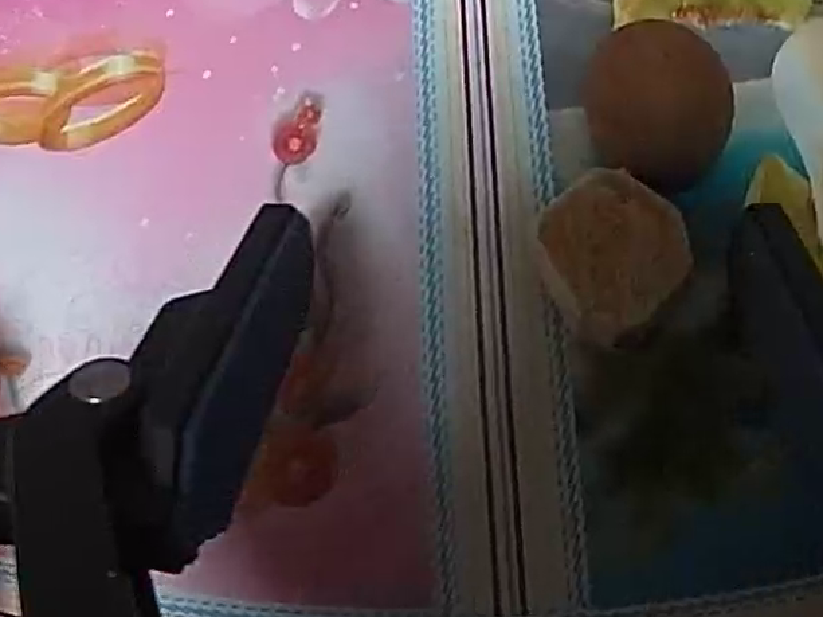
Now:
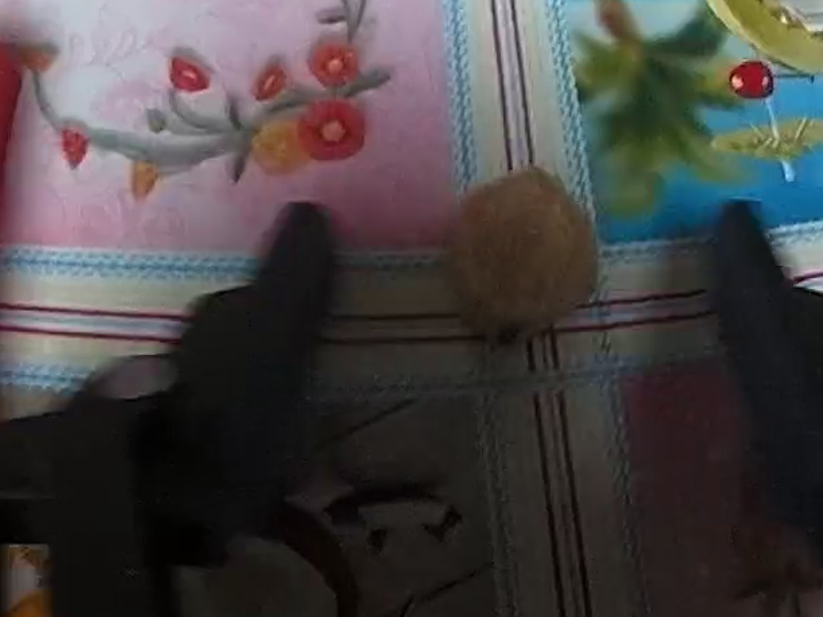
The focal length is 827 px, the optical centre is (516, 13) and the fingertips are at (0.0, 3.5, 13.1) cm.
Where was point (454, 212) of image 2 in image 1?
[429, 567]
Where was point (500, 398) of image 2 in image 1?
out of view
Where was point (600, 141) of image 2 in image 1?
[603, 482]
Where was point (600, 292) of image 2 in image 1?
out of view
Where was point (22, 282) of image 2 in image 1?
[13, 593]
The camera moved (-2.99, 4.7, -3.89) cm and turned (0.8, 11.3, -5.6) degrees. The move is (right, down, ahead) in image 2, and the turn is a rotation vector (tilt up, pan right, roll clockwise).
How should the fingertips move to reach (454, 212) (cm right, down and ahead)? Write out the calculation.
Same point in image 1: (429, 567)
Lens distortion: too large to triangulate
Depth by eye ≈ 13.2 cm
Right of the camera = (x - centre x) * depth / focal length = (454 - 516) * 13.2 / 827 = -1.0 cm
Down from the camera = (y - centre y) * depth / focal length = (212 - 13) * 13.2 / 827 = 3.2 cm
From the fingertips = (right, down, depth) - fingertips = (-1.0, 3.2, 13.2) - (0.0, 3.5, 13.1) = (-1.0, -0.3, 0.1) cm
Is that point where the fingertips would close? yes
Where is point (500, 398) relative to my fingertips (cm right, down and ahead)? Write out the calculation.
Same point in image 1: out of view, so can't triangulate
Depth by eye ≈ 11.5 cm
Right of the camera ≈ -0.2 cm
Down from the camera ≈ 5.8 cm
From the fingertips = (right, down, depth) - fingertips = (-0.2, 5.8, 11.5) - (0.0, 3.5, 13.1) = (-0.2, 2.3, -1.6) cm
Is that point where the fingertips would close? no
